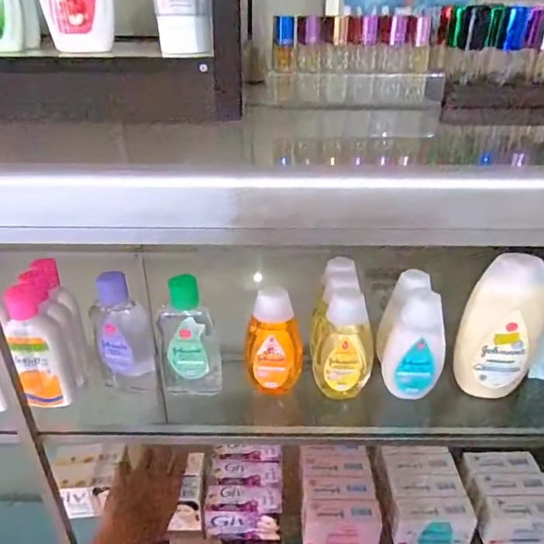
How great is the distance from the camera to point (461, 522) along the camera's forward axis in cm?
55.3

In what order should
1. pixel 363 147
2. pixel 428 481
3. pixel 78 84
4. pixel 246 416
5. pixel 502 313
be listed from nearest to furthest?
pixel 502 313
pixel 78 84
pixel 363 147
pixel 428 481
pixel 246 416

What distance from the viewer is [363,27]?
0.470 metres

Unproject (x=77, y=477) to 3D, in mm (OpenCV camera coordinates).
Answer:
(-250, 264, 592)

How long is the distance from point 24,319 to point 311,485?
38.6cm

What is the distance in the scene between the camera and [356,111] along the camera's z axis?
507 mm

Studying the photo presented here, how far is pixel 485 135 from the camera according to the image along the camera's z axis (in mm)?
521

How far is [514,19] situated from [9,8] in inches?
19.29

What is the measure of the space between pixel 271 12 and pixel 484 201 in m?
0.527

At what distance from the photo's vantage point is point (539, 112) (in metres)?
0.511

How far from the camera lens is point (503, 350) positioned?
440 mm

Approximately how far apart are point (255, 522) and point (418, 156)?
0.476 m

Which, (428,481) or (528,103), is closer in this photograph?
(528,103)

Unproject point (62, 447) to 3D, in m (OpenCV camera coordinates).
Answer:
(-0.285, 0.239, 0.629)

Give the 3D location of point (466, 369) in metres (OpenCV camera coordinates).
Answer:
(0.194, 0.097, 0.461)

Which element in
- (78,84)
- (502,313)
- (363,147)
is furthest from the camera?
(363,147)

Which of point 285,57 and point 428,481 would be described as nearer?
point 285,57

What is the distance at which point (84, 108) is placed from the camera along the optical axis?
487mm

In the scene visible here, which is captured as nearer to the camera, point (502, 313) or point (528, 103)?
point (502, 313)

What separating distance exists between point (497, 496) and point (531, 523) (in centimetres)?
4.5

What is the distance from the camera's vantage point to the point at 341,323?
432 mm

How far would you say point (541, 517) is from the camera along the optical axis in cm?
54.7

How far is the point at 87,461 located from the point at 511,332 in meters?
0.537
